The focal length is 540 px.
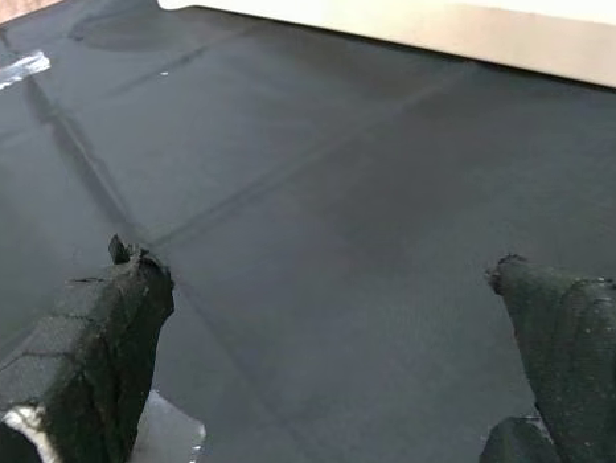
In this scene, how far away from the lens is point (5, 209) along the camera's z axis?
309 millimetres

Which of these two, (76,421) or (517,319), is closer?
(76,421)

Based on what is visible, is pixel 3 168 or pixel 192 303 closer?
pixel 192 303

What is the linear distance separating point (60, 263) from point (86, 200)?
0.049 metres

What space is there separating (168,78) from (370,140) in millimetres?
195

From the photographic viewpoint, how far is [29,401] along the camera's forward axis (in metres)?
0.063

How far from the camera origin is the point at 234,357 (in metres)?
0.197

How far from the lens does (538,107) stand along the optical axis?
273 mm

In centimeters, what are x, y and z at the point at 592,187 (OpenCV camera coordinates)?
(11.7, -1.8, 22.2)

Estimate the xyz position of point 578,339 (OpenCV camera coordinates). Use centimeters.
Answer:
(4.0, 1.6, 8.0)

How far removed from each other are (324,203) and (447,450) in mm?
126

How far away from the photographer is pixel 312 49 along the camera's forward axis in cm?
38.8

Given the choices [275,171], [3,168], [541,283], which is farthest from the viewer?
[3,168]

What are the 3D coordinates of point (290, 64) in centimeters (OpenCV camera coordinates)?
(-1.3, -11.8, 37.5)

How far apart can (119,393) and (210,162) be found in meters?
0.228

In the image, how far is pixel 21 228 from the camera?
0.290 meters

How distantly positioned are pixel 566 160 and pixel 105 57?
1.285 ft

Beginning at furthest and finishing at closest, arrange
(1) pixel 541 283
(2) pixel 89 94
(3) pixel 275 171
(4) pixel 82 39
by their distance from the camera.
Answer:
(4) pixel 82 39, (2) pixel 89 94, (3) pixel 275 171, (1) pixel 541 283

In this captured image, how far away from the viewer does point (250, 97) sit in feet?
1.144

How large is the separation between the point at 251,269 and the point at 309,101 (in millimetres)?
141

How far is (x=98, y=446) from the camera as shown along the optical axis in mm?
76

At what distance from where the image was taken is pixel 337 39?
395mm
